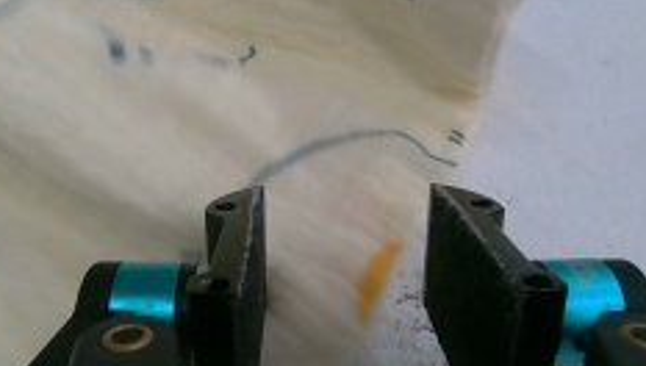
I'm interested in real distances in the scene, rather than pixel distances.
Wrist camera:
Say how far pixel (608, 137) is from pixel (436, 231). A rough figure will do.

8 centimeters

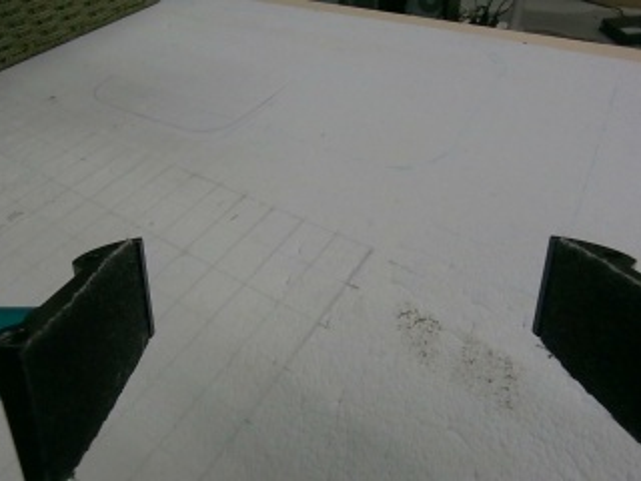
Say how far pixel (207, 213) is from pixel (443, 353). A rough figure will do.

14 centimeters

